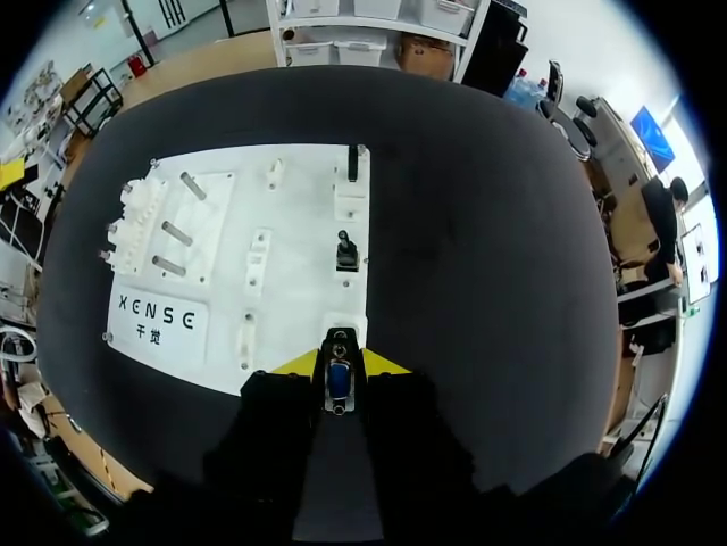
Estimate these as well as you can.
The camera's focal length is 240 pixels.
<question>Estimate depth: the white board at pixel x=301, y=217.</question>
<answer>Around 21.0 cm.</answer>
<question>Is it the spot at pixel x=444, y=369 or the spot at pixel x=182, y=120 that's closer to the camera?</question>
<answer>The spot at pixel x=444, y=369.</answer>
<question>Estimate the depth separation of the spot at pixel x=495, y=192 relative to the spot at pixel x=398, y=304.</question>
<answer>Around 4.1 cm.</answer>
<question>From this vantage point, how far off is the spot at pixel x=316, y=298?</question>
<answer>Around 19.2 cm.</answer>
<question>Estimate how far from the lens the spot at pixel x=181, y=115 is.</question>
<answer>Around 26.8 cm.</answer>
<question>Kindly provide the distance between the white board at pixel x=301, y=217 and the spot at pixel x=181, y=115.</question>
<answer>Around 32.3 cm.</answer>
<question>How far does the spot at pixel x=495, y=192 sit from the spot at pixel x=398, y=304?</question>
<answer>Around 18.5 cm.</answer>
